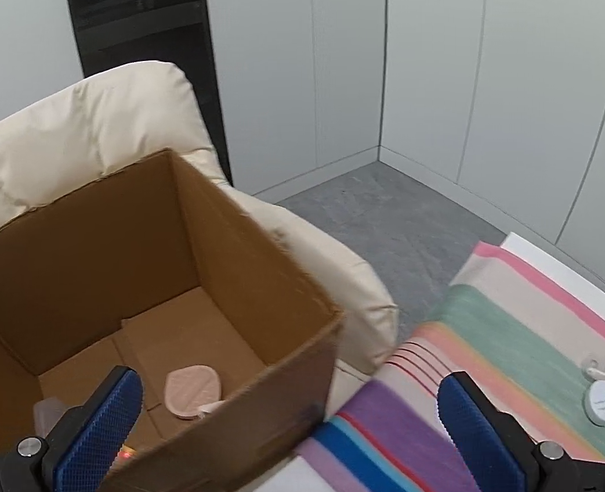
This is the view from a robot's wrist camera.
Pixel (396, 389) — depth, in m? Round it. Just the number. 0.33
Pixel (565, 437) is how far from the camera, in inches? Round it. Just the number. 10
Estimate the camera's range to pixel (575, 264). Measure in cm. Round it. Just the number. 99
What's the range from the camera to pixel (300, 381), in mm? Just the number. 210
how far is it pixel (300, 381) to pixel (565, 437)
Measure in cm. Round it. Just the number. 32
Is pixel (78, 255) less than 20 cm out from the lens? No.
